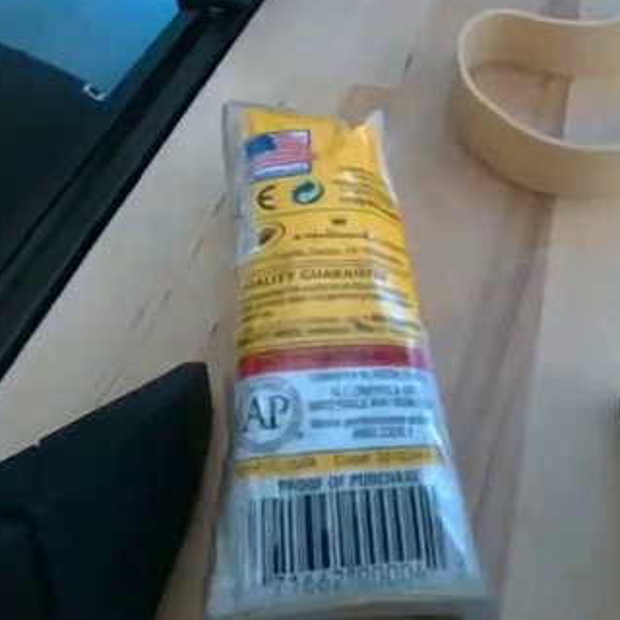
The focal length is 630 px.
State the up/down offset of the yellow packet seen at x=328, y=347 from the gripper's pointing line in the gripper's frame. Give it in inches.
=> I'd say 0.5 inches up.
